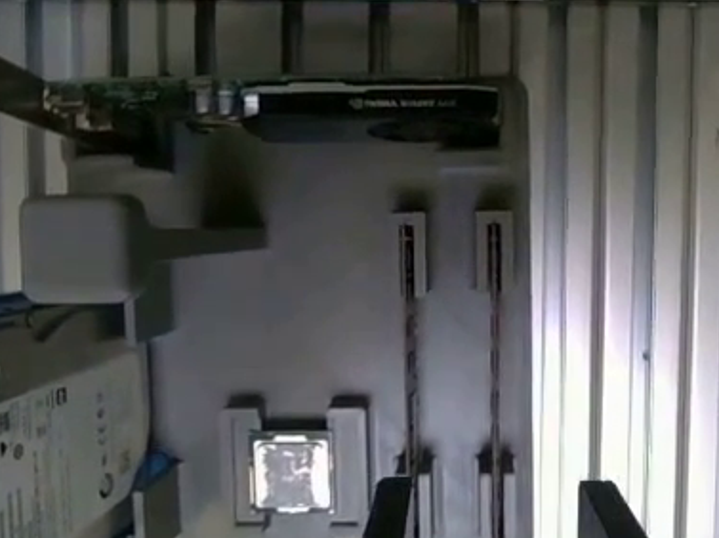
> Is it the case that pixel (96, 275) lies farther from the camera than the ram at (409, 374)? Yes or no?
no
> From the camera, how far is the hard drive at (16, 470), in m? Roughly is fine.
0.26 m
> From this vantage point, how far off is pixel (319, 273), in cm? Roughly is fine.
34 cm
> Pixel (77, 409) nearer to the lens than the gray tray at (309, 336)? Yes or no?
yes
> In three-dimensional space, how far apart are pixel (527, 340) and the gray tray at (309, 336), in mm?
97 mm
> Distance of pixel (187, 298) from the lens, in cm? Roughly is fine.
35 cm
